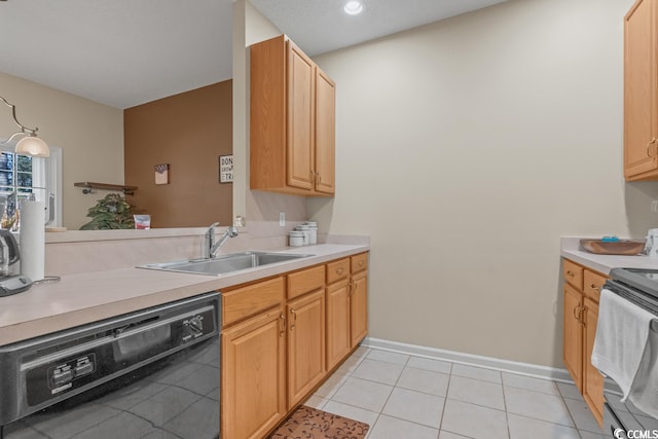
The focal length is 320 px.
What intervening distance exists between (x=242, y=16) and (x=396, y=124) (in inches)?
55.5

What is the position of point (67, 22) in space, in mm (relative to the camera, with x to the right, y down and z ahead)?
(-2186, -1649, 2643)

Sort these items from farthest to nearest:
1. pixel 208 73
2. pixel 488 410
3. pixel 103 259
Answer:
pixel 208 73
pixel 488 410
pixel 103 259

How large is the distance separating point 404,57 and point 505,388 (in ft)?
8.45

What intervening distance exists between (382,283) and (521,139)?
1.52m

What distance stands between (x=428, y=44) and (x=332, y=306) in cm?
218

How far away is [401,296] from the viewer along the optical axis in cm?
265

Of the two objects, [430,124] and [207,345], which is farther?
[430,124]

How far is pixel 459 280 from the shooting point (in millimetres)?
2453

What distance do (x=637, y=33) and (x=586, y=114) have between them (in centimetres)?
48

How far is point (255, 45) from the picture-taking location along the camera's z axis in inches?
89.4

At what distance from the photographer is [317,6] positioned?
2291 millimetres

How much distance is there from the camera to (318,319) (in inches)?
77.0

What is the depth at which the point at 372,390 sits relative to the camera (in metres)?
2.06

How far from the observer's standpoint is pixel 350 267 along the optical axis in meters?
2.42

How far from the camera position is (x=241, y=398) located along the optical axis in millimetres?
1320

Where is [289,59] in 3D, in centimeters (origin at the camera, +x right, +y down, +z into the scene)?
(-28, -112, 221)

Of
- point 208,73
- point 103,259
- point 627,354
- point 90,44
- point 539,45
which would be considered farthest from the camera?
point 208,73

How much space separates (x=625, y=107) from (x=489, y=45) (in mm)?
965

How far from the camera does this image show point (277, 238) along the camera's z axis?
2.62m

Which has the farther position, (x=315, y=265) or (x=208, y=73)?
(x=208, y=73)

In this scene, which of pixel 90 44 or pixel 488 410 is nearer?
pixel 488 410

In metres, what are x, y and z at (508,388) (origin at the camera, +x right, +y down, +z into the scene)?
(1.18, 1.11, 2.08)
